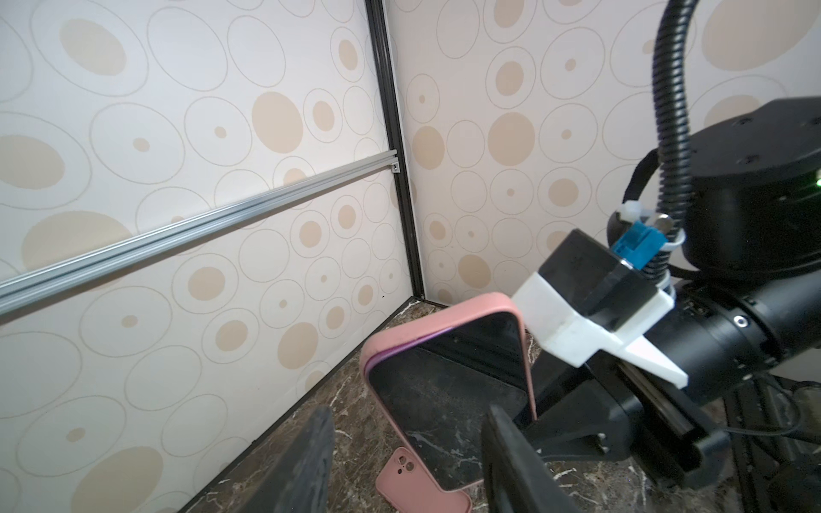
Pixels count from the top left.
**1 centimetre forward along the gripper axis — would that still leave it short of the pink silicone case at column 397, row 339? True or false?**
True.

